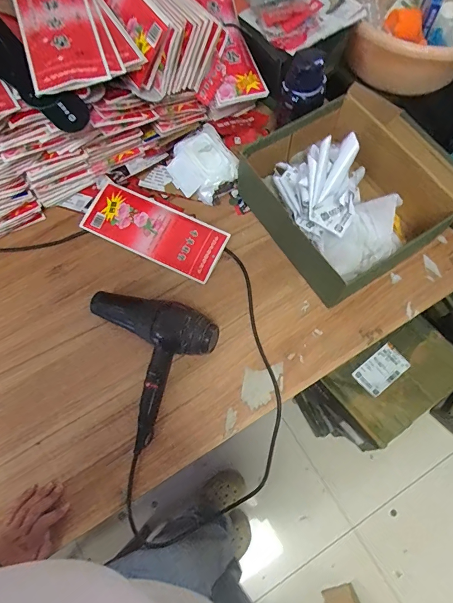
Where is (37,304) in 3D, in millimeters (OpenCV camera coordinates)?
(-375, 5, 720)

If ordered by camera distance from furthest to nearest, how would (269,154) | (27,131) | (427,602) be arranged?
(427,602)
(269,154)
(27,131)

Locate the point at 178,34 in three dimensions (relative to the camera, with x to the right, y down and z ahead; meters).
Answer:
(-0.082, -0.454, 0.619)

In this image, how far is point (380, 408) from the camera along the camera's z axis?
0.832 meters

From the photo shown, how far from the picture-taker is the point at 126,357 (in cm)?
67.8

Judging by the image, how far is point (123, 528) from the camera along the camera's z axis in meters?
1.147

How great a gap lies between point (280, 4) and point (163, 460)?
0.912m

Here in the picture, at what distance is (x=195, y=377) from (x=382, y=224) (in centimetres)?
42.2

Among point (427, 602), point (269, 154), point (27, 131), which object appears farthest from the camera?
point (427, 602)

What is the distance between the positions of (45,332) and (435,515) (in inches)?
51.99

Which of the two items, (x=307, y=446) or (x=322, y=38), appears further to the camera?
(x=307, y=446)

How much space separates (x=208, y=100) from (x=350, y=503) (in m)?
1.272

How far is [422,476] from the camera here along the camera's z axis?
1.238 meters

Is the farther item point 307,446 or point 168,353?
point 307,446

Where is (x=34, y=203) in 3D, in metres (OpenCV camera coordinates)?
(-0.402, -0.205, 0.762)

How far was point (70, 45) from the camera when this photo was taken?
0.616 meters

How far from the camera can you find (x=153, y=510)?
47.91 inches

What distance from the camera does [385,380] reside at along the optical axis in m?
0.877

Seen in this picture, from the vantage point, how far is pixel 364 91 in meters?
0.733

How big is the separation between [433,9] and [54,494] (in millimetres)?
1331

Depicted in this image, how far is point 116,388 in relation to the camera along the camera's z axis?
662 millimetres

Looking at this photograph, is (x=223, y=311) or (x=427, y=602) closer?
(x=223, y=311)

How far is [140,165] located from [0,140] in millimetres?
270
